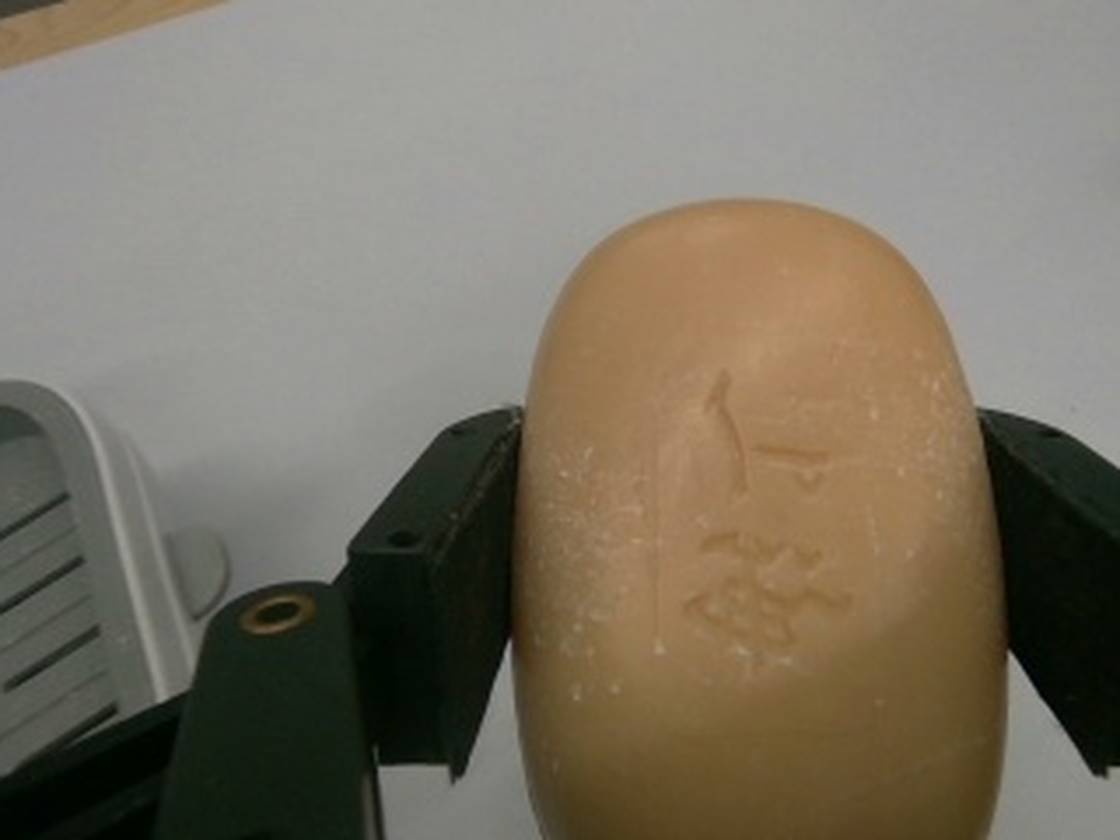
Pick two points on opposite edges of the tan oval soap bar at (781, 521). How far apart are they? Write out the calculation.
Physical span: about 5.1 cm
Endpoints: (519, 521), (992, 521)
Span in the image = 992 - 519 = 473 px
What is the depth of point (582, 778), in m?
0.072
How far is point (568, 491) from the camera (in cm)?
7.9
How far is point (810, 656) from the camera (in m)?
0.070
